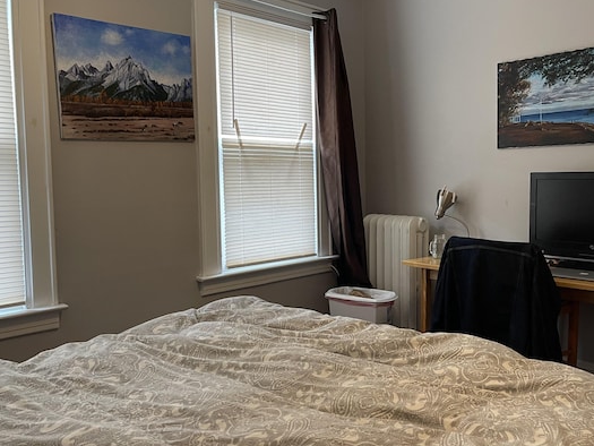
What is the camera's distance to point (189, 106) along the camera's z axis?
2879mm

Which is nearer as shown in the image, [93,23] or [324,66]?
[93,23]

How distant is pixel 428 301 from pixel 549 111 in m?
1.28

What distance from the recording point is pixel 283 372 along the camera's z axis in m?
1.42

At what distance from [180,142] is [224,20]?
0.78m

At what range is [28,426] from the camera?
1173 millimetres

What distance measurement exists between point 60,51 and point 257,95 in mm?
1200

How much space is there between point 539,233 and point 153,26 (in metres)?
2.33

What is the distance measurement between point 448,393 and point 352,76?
2968 mm

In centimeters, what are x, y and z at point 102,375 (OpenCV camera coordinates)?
(-52, 41, 146)

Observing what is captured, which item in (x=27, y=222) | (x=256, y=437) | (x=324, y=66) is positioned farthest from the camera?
(x=324, y=66)

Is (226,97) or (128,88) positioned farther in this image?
(226,97)

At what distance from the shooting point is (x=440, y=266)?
2.80 meters

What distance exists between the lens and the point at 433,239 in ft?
11.6

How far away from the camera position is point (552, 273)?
107 inches

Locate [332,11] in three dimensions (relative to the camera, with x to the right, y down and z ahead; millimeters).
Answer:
(232, -1393, 3538)

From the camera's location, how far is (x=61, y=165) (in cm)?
246

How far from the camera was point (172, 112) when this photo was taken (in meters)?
2.81

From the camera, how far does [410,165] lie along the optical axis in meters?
3.74

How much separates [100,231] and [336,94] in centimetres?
176

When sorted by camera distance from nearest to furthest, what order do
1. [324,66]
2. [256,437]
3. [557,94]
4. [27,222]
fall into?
[256,437] < [27,222] < [557,94] < [324,66]

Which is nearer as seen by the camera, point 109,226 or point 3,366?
point 3,366

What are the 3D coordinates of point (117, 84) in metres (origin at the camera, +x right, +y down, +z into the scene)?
(-0.86, -0.66, 2.58)
